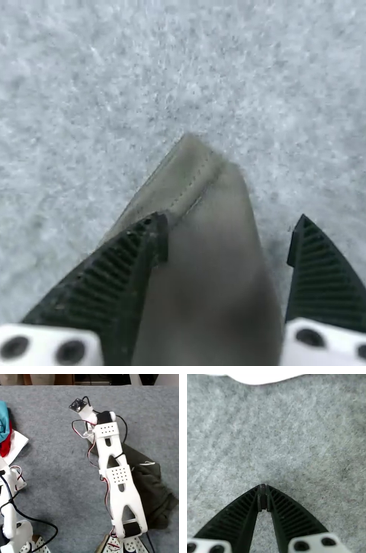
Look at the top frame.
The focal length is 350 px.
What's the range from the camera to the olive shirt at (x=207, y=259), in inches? 5.1 inches from the camera.
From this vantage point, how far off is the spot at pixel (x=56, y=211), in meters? 0.128 meters, roughly.
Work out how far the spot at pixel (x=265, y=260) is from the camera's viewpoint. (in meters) 0.139 meters, roughly.
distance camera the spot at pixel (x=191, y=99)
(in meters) Its depth is about 0.124 meters.
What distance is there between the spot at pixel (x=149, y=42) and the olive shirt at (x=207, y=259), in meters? About 0.080 meters, straight-line.
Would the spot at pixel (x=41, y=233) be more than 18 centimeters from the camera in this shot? No.
